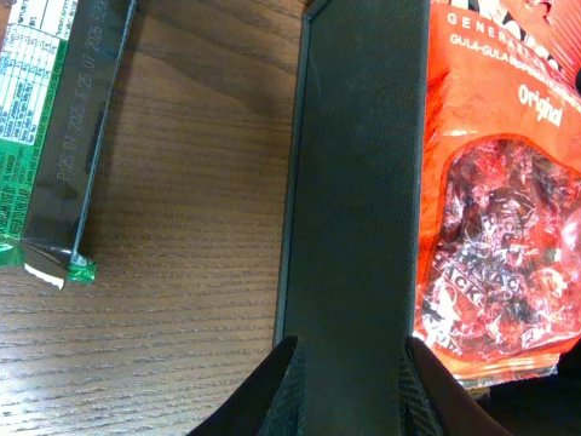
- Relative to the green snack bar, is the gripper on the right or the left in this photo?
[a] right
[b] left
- a
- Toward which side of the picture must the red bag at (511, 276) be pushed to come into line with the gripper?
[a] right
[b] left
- b
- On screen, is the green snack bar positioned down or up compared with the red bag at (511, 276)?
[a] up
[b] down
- a
